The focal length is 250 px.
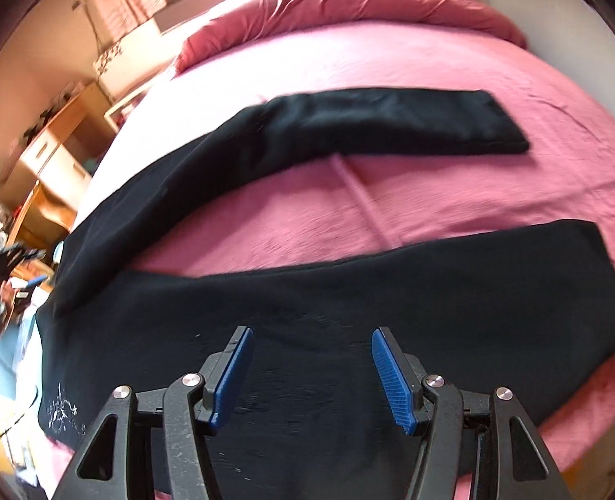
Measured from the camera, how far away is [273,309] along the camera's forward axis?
179 millimetres

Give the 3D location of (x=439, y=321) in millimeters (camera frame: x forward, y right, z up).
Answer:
(144, 87, -46)

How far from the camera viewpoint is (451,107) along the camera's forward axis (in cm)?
23.4

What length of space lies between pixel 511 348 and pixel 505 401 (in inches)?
4.18

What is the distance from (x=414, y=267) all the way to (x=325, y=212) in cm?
8.7

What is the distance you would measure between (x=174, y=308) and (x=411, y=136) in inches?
10.75

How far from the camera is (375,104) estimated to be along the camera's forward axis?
0.253 m

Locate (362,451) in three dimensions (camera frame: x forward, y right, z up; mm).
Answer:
(118, 35, -127)

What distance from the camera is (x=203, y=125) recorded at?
14.15 inches

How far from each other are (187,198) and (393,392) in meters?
0.237

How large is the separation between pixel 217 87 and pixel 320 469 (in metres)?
0.646

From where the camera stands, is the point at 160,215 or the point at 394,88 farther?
the point at 394,88

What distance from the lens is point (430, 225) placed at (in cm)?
18.5

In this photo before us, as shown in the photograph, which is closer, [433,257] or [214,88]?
[433,257]

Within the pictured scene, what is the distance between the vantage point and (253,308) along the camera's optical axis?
18.3 cm

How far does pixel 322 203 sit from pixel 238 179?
85mm

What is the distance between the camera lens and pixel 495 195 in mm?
186

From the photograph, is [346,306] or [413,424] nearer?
[413,424]

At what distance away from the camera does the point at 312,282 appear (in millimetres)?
180

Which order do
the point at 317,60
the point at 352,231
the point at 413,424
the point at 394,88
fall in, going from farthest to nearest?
the point at 317,60 → the point at 394,88 → the point at 352,231 → the point at 413,424

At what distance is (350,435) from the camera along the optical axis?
0.125 m

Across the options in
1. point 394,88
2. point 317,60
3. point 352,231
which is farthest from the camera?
point 317,60

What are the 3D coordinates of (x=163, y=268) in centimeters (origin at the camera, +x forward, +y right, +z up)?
(21.8, -14.2, -1.7)
